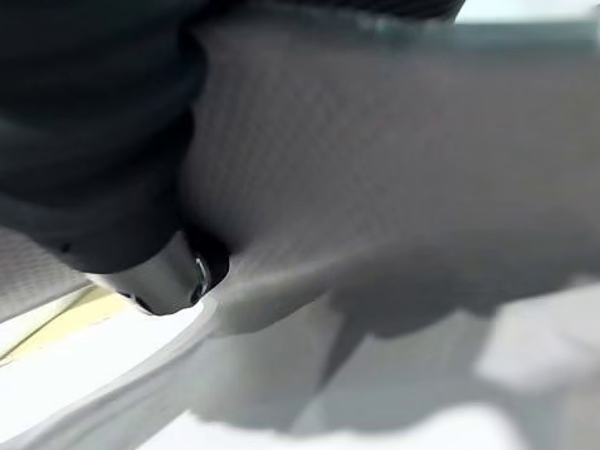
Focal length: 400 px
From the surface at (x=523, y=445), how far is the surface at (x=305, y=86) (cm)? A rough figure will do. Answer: 7
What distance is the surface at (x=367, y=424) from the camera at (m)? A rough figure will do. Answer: 0.08
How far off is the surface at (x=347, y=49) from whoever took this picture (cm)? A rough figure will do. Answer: 6
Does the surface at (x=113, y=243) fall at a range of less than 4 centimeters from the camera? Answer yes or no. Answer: No.
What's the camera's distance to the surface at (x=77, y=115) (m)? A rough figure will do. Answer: 0.05
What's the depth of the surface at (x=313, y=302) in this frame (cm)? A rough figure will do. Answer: 11
